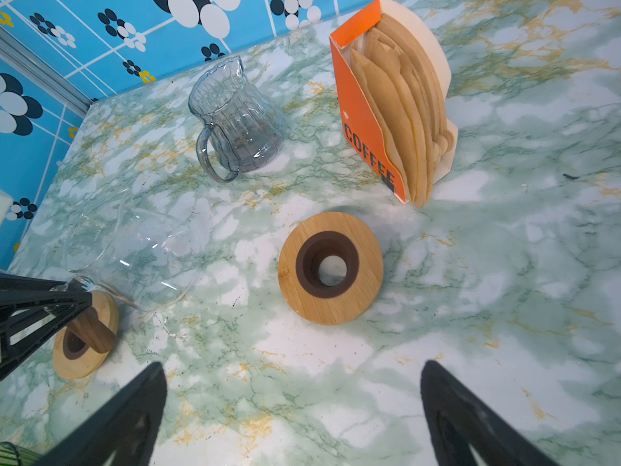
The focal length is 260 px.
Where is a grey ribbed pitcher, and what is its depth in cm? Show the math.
Pixel: (244, 122)
Endpoints: (196, 150), (264, 95)
Size in the image = sqrt((264 - 196)^2 + (150 - 95)^2) = 87 px
True size: about 10.5 cm
Distance from the camera = focal length * true size / size in the image = 260 * 10.5 / 87 = 31.4 cm
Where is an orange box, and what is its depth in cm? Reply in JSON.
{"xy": [370, 15], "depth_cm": 22.2}
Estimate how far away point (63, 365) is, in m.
0.323
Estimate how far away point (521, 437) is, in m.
0.057
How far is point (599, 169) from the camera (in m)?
0.210
